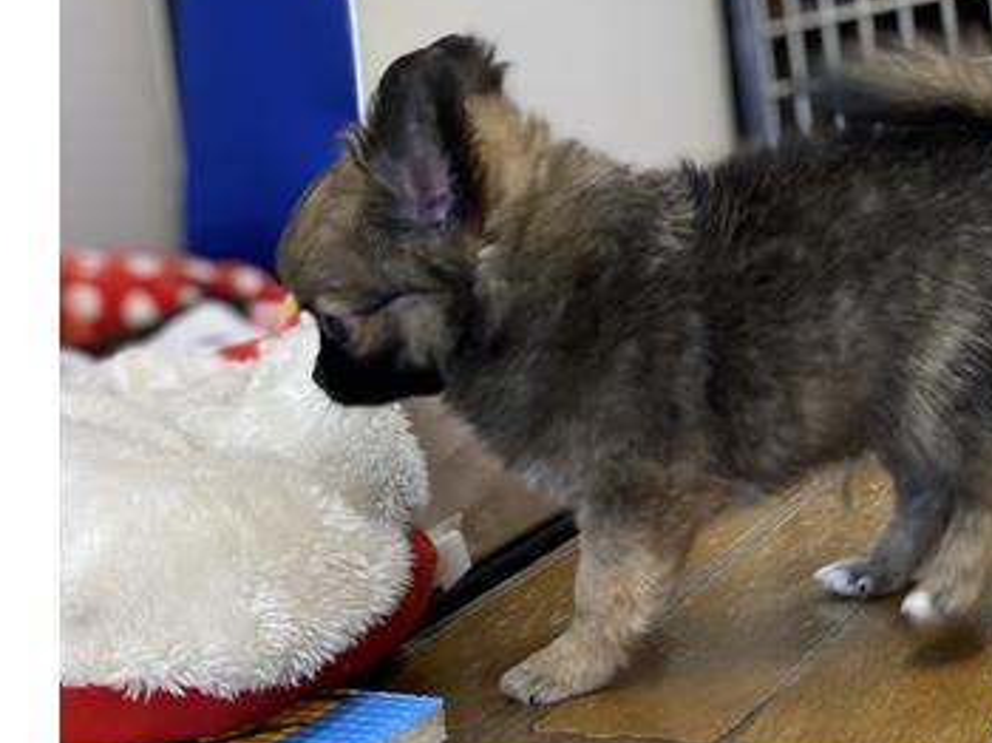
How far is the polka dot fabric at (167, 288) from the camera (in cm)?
90.5
